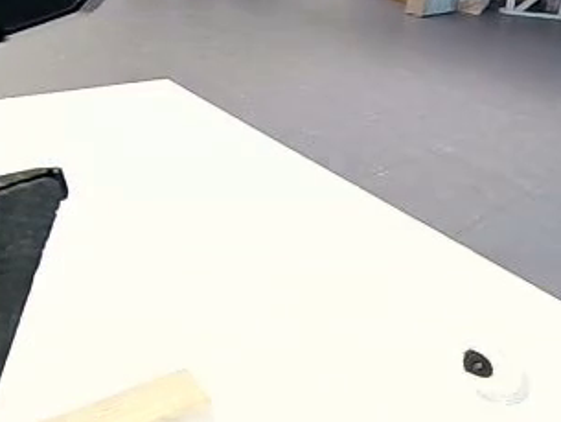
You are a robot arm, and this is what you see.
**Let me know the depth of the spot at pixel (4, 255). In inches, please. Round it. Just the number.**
3

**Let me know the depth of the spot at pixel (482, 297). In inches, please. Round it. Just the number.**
18

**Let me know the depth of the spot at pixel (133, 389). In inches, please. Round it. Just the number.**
13

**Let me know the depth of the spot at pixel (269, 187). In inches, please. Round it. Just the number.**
23

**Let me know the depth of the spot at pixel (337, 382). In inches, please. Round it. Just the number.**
15

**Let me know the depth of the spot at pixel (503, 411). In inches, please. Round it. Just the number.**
14

